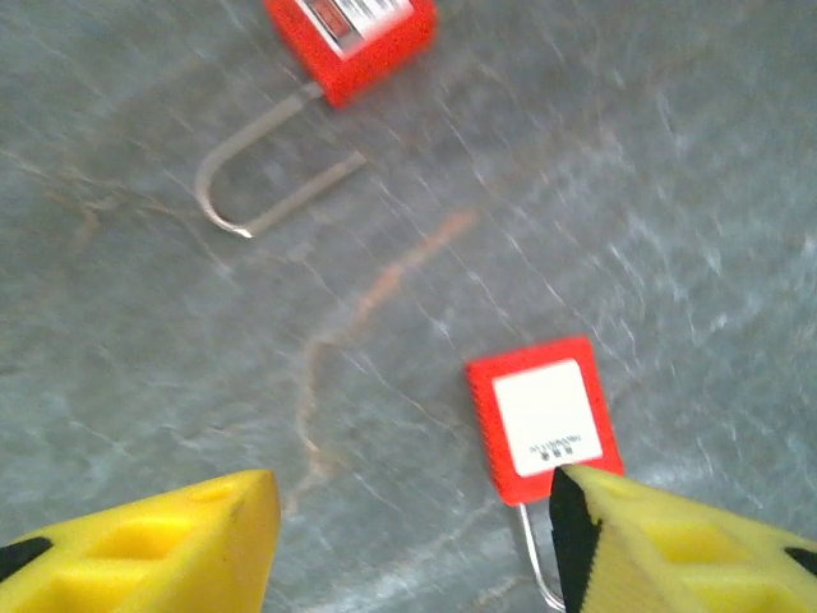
Which side of the red lockout tag @ (538, 395), right or left in the camera view, faces away from the padlock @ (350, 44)? Answer: right
To slide the padlock away from the red lockout tag @ (538, 395), which way do I push it, left or right, from the camera's view? Answer: left
